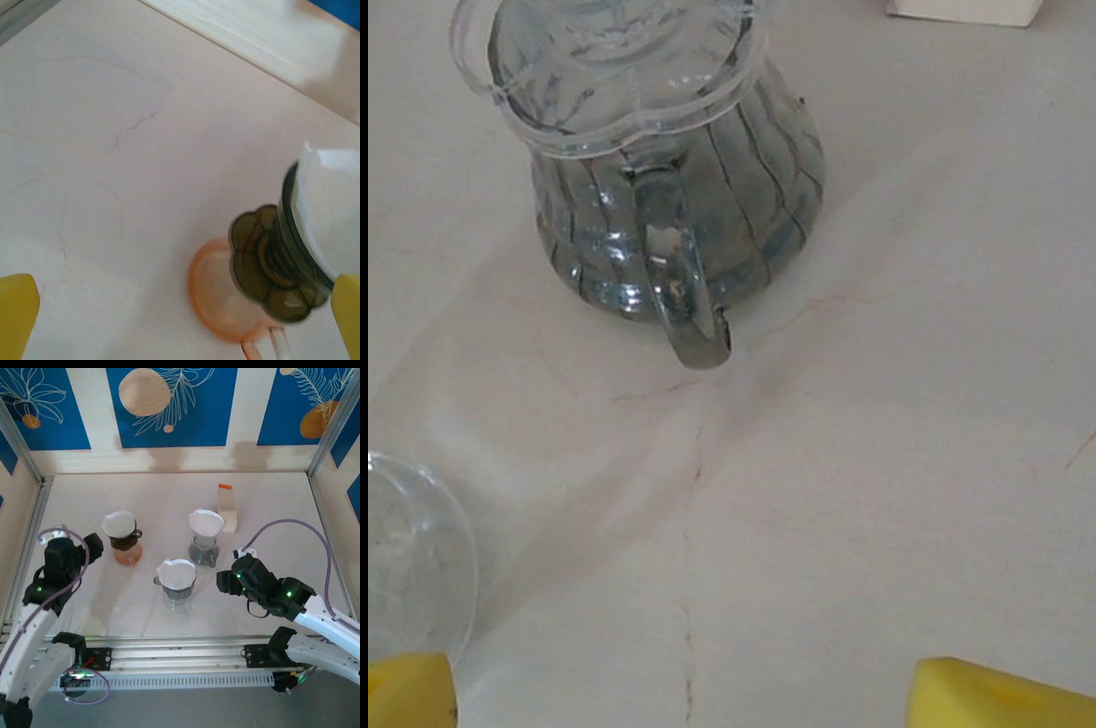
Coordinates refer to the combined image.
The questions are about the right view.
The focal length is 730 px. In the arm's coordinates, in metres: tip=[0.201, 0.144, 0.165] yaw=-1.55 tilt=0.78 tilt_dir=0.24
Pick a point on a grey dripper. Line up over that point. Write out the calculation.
Grey dripper: pixel (648, 159)
Spot straight below the gripper: (775, 665)
Offset right in the image ≈ -0.023 m
Offset up in the image ≈ 0.134 m
Image right, in the arm's axes = (cos(yaw), sin(yaw)) = (cos(-1.55), sin(-1.55)) = (0.021, -1.000)
Image up, in the arm's axes = (-sin(yaw), cos(yaw)) = (1.000, 0.021)
Move = offset right × image right + offset up × image up = -0.023 × (0.021, -1.000) + 0.134 × (1.000, 0.021) = (0.134, 0.026) m
New position = tip + move = (0.201, 0.144) + (0.134, 0.026) = (0.335, 0.170) m
Distance to move = √(0.134² + 0.026²) = 0.136 m
Lined up already (within 0.02 m)? 0.136 ≥ 0.02, so no
